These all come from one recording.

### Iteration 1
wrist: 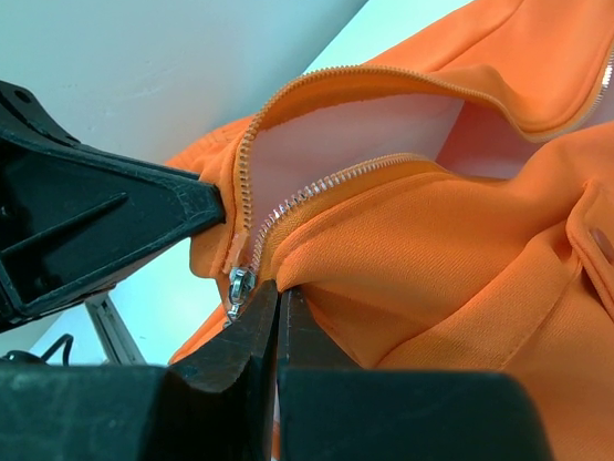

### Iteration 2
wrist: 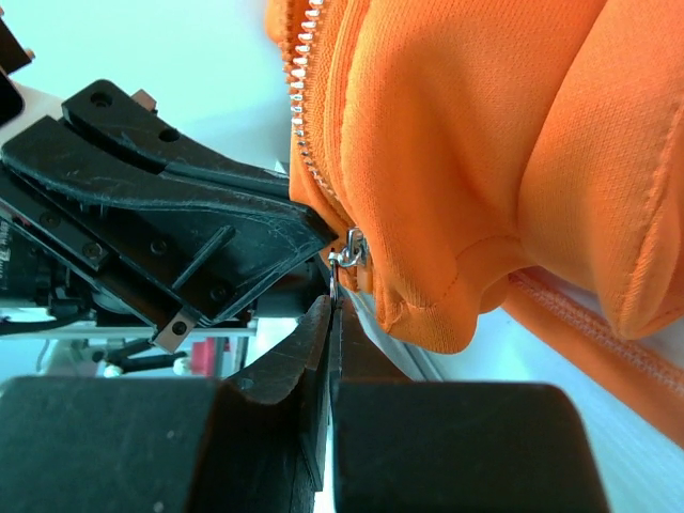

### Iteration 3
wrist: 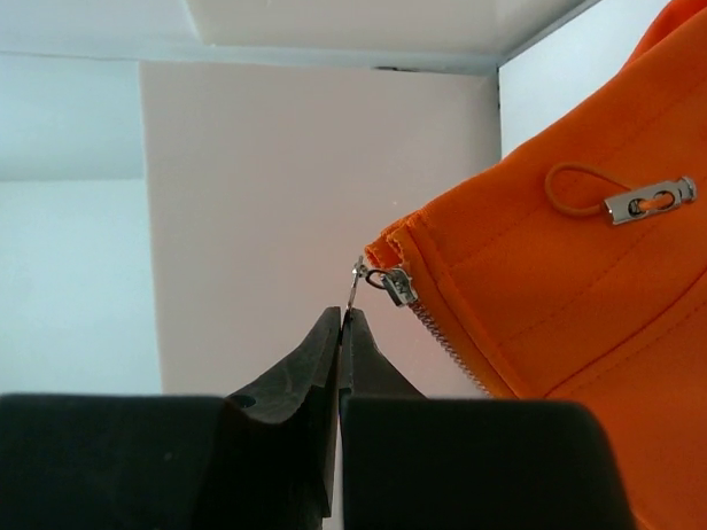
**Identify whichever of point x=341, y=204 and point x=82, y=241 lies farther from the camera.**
Point x=82, y=241

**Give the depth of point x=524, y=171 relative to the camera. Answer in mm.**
160mm

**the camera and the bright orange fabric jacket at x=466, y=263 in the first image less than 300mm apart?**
Yes

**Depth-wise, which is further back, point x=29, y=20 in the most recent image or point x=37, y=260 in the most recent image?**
Point x=37, y=260 in the most recent image

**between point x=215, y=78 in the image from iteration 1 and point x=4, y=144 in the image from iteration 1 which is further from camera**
Point x=215, y=78 in the image from iteration 1

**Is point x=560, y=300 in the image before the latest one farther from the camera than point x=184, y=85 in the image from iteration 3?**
No

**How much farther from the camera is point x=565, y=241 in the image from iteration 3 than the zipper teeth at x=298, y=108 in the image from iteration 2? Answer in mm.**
62mm

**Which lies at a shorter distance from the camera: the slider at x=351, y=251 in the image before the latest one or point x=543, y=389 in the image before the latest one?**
Point x=543, y=389 in the image before the latest one

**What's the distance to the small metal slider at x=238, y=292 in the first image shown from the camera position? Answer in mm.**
149mm

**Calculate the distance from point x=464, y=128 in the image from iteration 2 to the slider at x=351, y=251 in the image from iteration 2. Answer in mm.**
50mm

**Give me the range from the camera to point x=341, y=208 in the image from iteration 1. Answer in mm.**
142mm

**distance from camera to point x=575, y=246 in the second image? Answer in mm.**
91mm

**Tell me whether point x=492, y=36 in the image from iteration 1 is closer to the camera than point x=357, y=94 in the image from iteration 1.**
No

